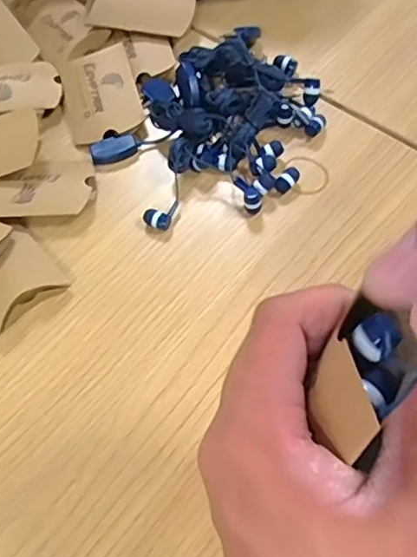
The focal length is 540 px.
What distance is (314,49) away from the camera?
0.455 m

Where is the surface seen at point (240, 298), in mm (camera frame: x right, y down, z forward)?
(21, 13, 352)

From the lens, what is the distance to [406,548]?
145mm

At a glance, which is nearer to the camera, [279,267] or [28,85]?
[279,267]

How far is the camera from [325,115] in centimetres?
42.0

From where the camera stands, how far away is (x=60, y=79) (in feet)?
1.485

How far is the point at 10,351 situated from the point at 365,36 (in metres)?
0.369

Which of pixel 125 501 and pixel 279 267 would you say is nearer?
pixel 125 501

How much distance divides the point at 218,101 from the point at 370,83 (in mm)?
128

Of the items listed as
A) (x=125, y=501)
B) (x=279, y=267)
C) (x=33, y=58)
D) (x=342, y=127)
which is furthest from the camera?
(x=33, y=58)

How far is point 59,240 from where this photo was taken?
0.389 meters

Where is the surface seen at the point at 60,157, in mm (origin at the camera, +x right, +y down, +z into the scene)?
(-115, -93, 426)

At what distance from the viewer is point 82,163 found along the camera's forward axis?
0.415 metres

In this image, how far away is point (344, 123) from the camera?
416 millimetres

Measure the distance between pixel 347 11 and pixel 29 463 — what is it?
0.430 m

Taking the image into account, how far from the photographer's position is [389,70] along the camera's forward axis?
0.436 m

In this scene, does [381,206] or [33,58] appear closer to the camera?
[381,206]

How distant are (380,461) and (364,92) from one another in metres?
0.340

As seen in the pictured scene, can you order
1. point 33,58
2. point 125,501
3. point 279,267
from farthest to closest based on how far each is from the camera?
1. point 33,58
2. point 279,267
3. point 125,501

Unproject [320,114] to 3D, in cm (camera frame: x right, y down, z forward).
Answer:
(8.4, -12.3, 41.7)

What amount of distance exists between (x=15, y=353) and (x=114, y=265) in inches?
3.41

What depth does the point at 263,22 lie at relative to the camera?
47.1cm

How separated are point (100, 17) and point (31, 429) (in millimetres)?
337
